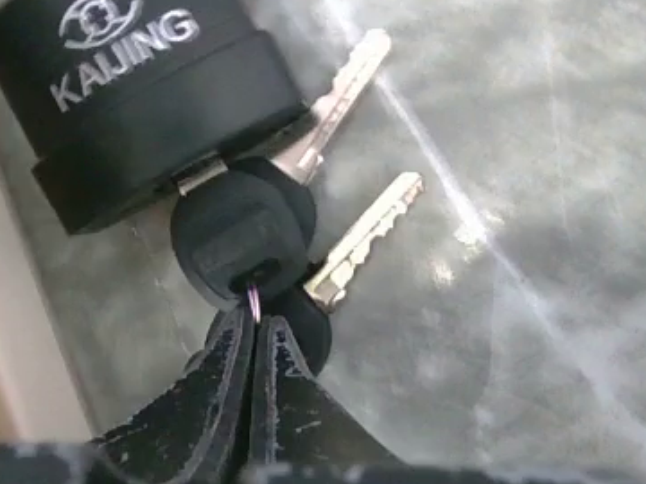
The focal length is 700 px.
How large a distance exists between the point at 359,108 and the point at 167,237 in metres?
0.057

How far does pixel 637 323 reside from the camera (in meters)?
0.134

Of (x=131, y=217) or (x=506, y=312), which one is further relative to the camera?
(x=131, y=217)

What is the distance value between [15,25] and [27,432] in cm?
8.9

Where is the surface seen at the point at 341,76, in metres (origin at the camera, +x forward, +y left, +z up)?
(0.153, -0.004, 0.036)

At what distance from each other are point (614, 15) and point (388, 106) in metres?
0.046

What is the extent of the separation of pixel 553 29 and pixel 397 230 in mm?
50

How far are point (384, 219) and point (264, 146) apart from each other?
0.031 meters

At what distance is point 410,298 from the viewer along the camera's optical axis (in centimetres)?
15.0

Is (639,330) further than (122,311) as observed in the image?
No

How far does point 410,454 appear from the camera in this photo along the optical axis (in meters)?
0.152

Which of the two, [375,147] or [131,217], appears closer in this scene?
[375,147]

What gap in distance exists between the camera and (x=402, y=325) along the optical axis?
151 millimetres

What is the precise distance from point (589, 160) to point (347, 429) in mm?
79

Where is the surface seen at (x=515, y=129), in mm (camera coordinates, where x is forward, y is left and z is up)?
(141, -38, 22)

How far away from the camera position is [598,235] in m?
0.136

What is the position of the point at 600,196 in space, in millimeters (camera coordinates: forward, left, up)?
(136, -53, 9)

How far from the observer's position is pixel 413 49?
0.148m

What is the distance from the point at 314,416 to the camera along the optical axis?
0.090 m

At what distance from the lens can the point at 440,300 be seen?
148 mm

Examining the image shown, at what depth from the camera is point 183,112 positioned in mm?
137
